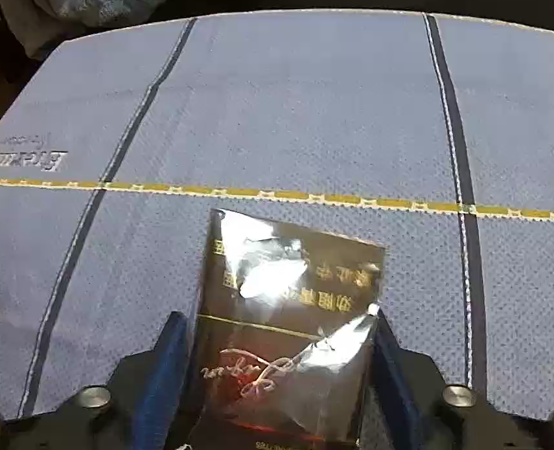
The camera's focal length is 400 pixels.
- Which has the lower depth value, point (292, 355) or point (83, 7)?
- point (292, 355)
- Which object, point (80, 112) or point (309, 139), has more distance to the camera?
- point (80, 112)
- Which is nearer in depth, point (538, 143) or point (252, 371)?
- point (252, 371)
- What's the spatial distance between point (292, 355) and point (499, 174)? Report lengths in centimeters.
- 11.9 centimetres
- Length of the straight line joining point (538, 143) and point (309, 139)? Report lengths in centimeters.
- 11.3 centimetres
- What's the spatial distance between point (252, 371) and point (83, 7)? Report lengths in centimeters.
- 47.4 centimetres
